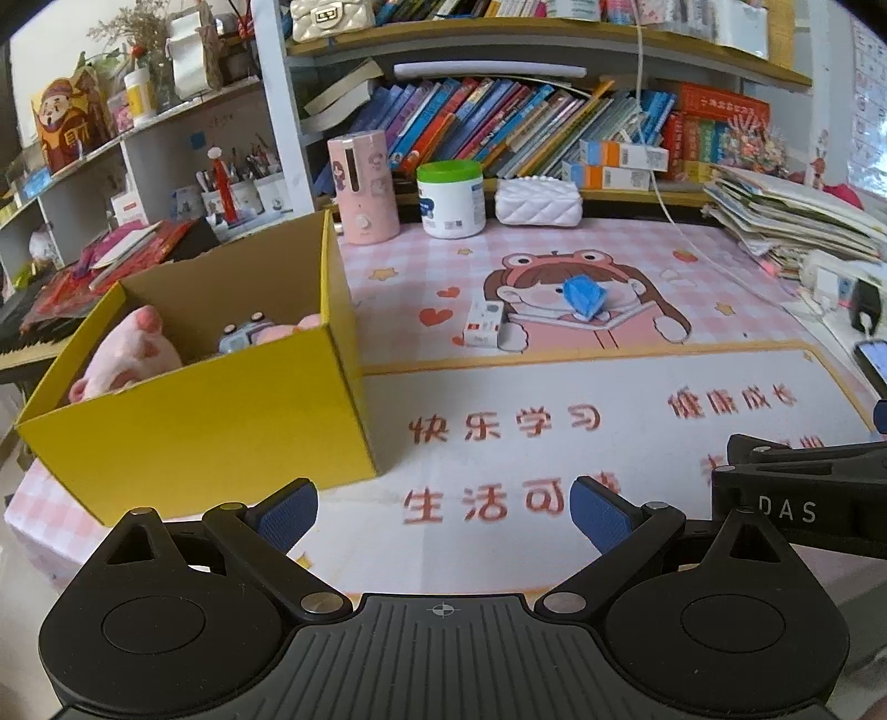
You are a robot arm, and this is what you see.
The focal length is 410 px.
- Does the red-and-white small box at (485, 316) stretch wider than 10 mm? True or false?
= true
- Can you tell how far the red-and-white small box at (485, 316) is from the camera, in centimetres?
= 37.5
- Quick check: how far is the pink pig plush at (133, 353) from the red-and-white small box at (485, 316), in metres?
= 0.292
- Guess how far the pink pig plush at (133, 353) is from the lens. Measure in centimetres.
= 21.6
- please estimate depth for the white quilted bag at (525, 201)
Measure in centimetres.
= 54.2
